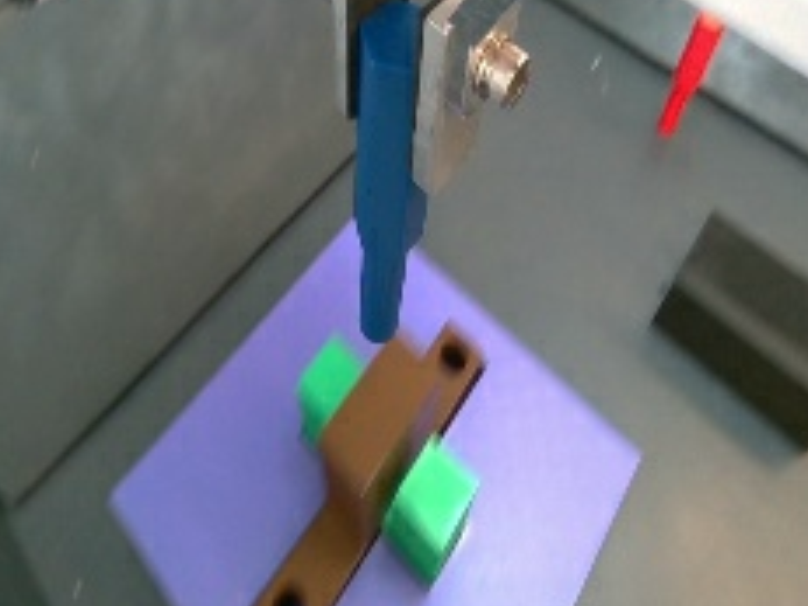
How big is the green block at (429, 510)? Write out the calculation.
Real size ~ 5.6 cm
Opposite edges: (404, 558), (456, 463)
Apparent size = sqrt((456 - 404)**2 + (558 - 463)**2) = 108 px
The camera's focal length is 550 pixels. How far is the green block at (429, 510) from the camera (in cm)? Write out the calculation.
Depth = focal length * real size / apparent size = 550 * 5.6 / 108 = 28.5 cm
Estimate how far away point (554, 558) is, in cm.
30.8
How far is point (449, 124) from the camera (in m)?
0.127
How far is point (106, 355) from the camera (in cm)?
40.1
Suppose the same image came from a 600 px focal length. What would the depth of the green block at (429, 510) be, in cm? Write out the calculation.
Depth = focal length * real size / apparent size = 600 * 5.6 / 108 = 31.1 cm
